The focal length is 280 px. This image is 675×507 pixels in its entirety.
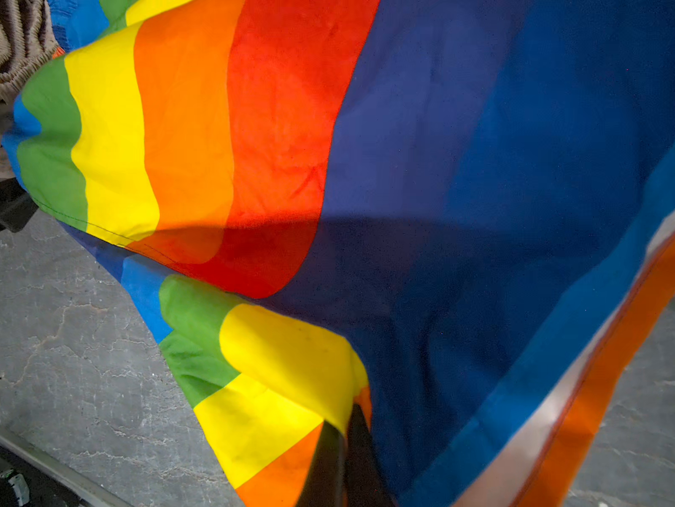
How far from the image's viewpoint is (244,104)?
18.3cm

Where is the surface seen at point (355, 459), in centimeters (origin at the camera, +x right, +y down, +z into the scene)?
(0.5, 4.8, 7.1)

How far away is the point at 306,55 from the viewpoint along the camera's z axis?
0.539ft

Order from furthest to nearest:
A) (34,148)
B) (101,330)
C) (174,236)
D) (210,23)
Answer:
1. (101,330)
2. (34,148)
3. (174,236)
4. (210,23)

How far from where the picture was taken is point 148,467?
299 millimetres

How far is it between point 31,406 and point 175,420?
250mm

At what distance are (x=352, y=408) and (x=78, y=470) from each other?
440 millimetres

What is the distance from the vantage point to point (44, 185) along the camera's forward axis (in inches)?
11.14

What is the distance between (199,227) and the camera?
0.748 feet

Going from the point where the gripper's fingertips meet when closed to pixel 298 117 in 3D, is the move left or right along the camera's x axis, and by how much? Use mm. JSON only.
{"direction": "left", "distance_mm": 26}

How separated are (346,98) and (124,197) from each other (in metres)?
0.21

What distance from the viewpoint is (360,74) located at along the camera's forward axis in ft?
0.52

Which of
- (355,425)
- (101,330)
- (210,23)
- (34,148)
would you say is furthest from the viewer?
(101,330)

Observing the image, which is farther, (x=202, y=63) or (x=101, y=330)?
(x=101, y=330)

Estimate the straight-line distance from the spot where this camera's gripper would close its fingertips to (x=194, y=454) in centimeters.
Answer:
26.3

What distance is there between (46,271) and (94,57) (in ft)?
0.91

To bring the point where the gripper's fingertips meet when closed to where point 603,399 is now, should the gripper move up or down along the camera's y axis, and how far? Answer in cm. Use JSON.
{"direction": "down", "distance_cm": 2.9}

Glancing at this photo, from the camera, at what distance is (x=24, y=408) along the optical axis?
1.250 ft

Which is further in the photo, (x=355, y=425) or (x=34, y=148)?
(x=34, y=148)

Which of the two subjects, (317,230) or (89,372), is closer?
(317,230)

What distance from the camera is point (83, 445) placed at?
1.107ft

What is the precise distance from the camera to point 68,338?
1.140 ft

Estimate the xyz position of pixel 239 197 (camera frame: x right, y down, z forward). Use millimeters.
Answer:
(-70, -37, 207)

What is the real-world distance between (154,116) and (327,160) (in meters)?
0.13

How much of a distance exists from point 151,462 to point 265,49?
36.7 centimetres

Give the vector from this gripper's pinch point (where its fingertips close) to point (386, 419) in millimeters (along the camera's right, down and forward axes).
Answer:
(25, 35, 60)

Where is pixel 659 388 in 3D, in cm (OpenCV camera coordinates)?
(18.1, 7.1, 15.3)
